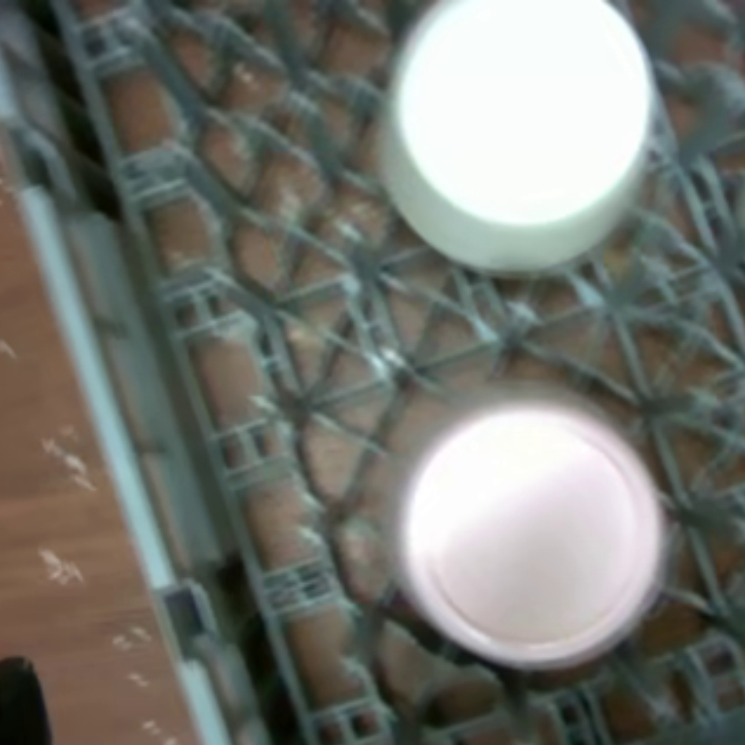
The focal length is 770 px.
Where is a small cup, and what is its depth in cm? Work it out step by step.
Position in the image: (522, 93)
Edges: (380, 136), (649, 136)
Size in pixels = 649 − 380 = 269 px
Real size ≈ 10.2 cm
Depth = focal length × real size ÷ size in pixels = 770 × 10.2 ÷ 269 = 29.2 cm
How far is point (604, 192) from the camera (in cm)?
28.7
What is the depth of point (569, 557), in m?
0.283
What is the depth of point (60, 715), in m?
0.390
